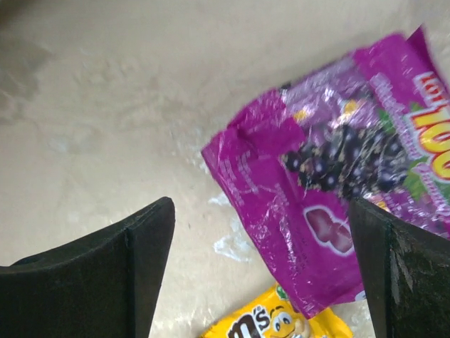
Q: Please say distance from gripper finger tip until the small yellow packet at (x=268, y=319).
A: 109 mm
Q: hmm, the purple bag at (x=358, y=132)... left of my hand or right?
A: right
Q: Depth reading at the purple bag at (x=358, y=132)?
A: 190 mm
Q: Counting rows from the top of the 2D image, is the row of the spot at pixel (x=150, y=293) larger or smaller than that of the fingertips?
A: larger
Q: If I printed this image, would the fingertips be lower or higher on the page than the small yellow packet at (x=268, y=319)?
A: higher
